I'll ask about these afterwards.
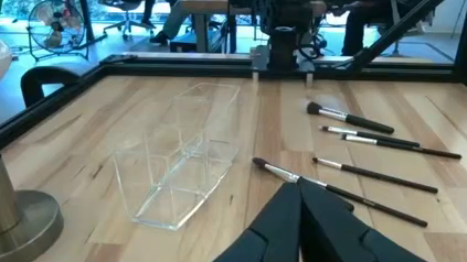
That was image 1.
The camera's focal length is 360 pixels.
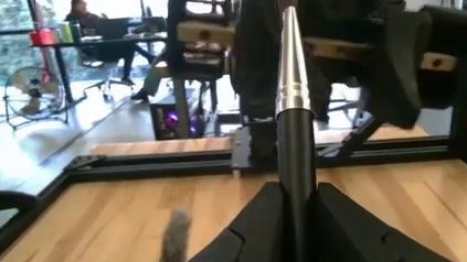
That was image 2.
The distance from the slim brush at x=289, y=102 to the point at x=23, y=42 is 176.8 in.
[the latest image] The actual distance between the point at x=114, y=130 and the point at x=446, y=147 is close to 129.0 in.
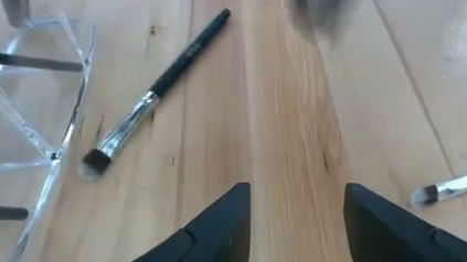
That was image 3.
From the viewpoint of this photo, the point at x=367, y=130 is 6.5 in away.
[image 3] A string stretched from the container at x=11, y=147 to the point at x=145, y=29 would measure 4.1 in.
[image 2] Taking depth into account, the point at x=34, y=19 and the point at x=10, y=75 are 25.6 in apart.
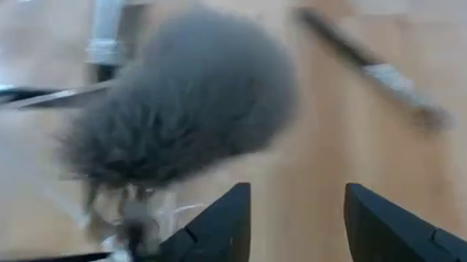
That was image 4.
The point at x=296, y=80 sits 8.3 in from the camera.
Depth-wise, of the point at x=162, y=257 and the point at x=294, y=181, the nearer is the point at x=162, y=257.
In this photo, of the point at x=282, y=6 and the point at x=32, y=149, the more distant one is the point at x=282, y=6.
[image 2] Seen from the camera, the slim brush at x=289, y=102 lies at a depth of 4.3 in.
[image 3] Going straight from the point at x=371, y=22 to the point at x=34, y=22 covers 8.8 in.
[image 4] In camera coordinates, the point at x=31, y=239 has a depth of 6.9 in.
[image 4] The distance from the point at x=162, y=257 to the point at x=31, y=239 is 5.6 in.
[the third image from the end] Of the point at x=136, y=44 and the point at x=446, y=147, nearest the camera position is the point at x=446, y=147.
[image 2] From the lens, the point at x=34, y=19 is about 153.5 in away.
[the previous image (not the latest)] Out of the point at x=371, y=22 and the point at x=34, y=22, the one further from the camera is the point at x=34, y=22.
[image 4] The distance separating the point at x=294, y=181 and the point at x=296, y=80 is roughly 2.8 in.
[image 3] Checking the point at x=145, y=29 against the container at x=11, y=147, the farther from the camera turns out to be the point at x=145, y=29.
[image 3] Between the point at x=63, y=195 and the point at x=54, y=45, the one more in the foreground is the point at x=63, y=195.
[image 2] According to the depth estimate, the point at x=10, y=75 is 157.1 in from the camera.
